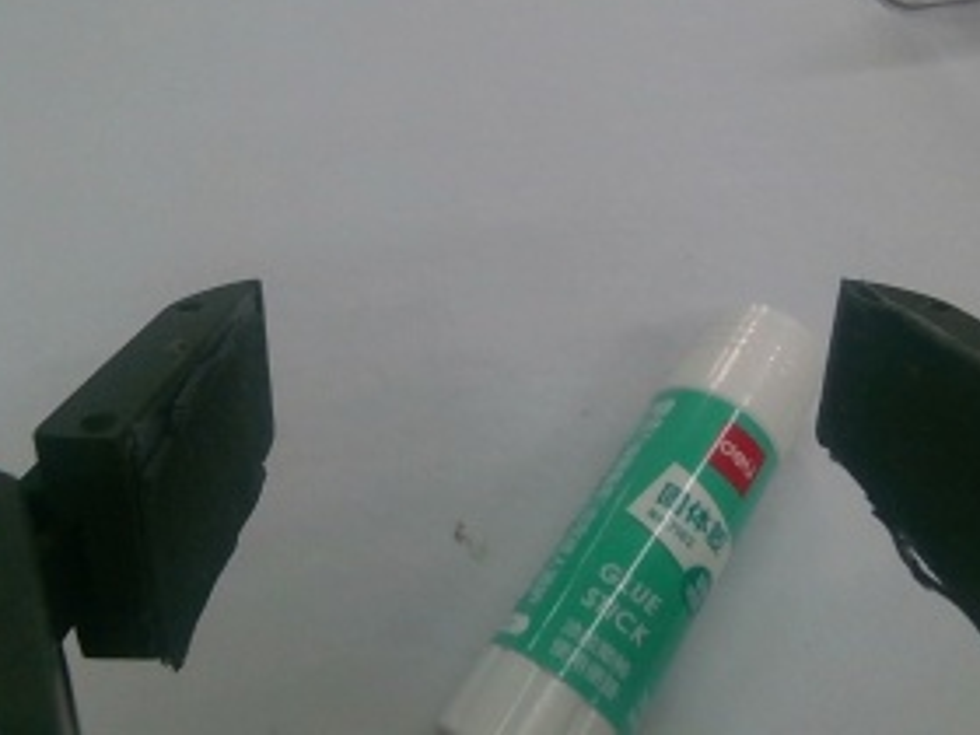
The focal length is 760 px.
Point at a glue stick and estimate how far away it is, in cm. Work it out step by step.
Location: (565, 677)
Endpoints: (587, 505), (708, 588)
Span in the image = √((708 - 587)² + (588 - 505)²) = 147 px
Real span ≈ 2.3 cm
Depth = focal length · real span / span in the image = 760 · 2.3 / 147 = 11.9 cm
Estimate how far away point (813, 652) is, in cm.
13.4
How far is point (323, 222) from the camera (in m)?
0.187
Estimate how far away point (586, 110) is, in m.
0.218
